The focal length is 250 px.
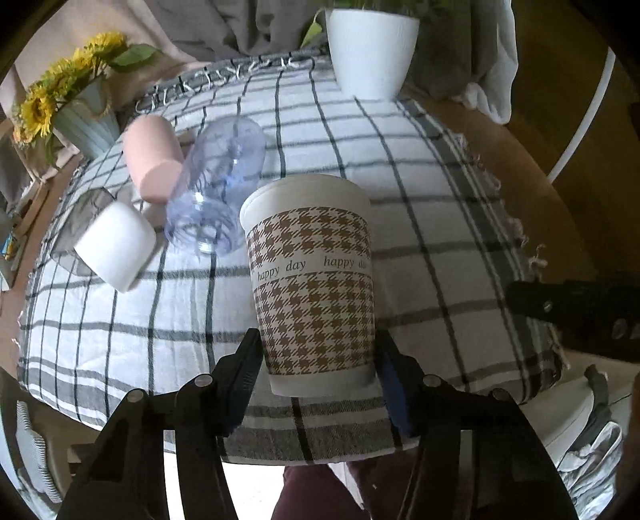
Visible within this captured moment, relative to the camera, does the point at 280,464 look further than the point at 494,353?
No

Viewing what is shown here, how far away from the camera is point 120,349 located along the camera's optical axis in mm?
158

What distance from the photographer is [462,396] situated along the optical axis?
6.5cm

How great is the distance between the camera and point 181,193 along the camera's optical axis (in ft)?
0.483

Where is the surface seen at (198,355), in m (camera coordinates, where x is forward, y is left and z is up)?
(0.158, 0.087, -0.062)

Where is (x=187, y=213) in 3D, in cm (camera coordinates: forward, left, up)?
(14.7, 8.7, 3.9)

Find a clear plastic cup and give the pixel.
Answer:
(218,188)

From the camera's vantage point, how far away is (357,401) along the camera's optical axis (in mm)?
142

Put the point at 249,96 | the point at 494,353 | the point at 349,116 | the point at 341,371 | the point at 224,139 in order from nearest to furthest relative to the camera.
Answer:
the point at 341,371, the point at 494,353, the point at 224,139, the point at 349,116, the point at 249,96

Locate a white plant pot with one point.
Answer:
(370,52)

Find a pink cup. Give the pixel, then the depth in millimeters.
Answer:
(154,160), 185 millimeters

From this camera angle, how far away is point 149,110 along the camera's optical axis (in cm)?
36.9

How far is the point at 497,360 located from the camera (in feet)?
0.471

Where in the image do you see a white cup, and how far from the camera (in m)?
(116, 244), 0.149 m

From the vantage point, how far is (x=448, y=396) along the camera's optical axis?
0.216 ft

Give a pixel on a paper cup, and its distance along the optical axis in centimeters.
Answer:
(312, 280), 9.7 centimeters

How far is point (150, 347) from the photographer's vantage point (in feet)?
0.523

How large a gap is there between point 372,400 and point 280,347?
8.5cm

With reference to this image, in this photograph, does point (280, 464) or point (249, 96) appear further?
point (249, 96)

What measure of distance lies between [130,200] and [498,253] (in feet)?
1.365

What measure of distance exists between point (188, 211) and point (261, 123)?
0.692 ft

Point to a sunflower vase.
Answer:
(80, 116)

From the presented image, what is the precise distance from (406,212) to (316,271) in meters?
0.143
